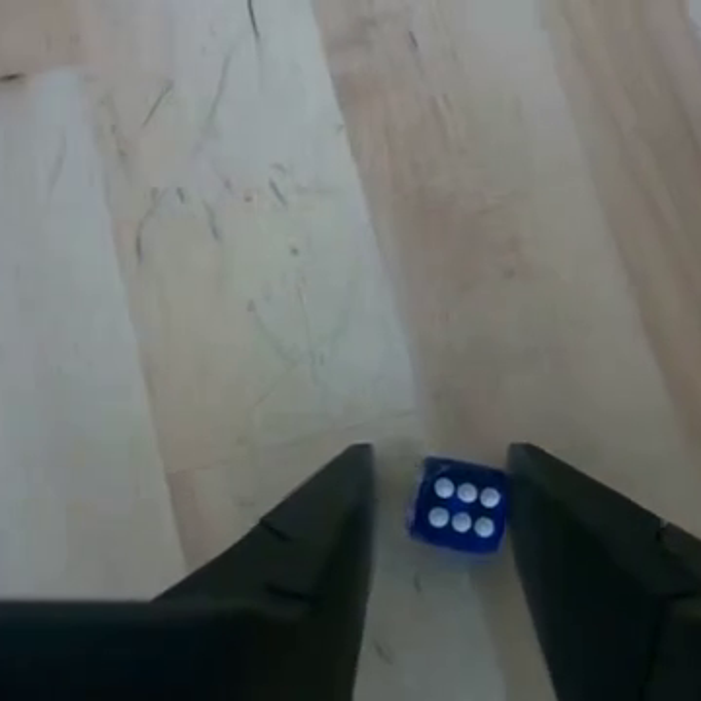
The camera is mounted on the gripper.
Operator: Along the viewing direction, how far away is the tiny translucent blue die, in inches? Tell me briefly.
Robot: Close to 4.1 in.
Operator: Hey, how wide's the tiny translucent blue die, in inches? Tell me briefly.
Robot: About 0.6 in.
